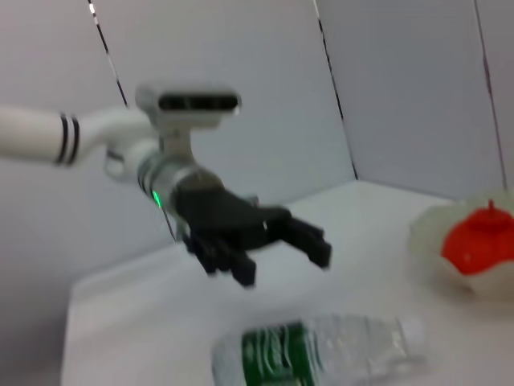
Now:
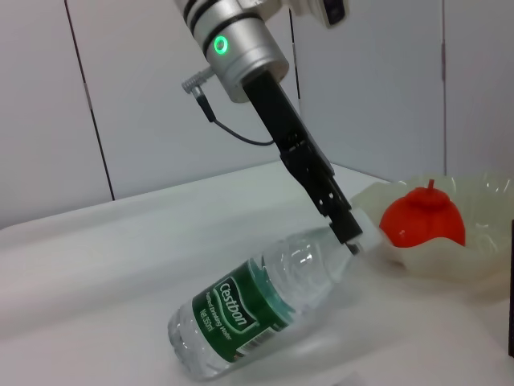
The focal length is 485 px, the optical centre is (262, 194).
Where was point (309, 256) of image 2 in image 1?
moved
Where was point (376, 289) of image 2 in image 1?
[446, 319]
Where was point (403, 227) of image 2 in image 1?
[467, 251]
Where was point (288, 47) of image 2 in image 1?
[327, 77]
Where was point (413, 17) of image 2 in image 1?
[449, 35]
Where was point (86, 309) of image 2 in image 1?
[160, 360]
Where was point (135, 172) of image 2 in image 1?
hidden
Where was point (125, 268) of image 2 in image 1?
[193, 315]
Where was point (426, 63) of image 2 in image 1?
[469, 79]
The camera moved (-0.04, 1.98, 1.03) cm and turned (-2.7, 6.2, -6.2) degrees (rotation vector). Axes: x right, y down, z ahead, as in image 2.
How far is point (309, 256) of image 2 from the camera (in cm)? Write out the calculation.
In image 1: it moved, so can't triangulate
Depth by eye ≈ 36.3 cm
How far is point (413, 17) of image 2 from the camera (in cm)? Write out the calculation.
In image 1: (449, 35)
Lens distortion: small
With the camera's turn undone = (449, 35) rotated by (2.7, -6.2, 6.2) degrees = (410, 34)
Disparity in y = 34 - 17 = 17 px
Pixels from centre = 34 - 194 = -160 px
Depth = (focal length × move down - pixels from centre × move ahead) / disparity = (485 × 1.98 - (-160) × 1.03) / 17 = (960.3 - (-164.8)) / 17 = 1125.1 / 17 = 66.2 cm
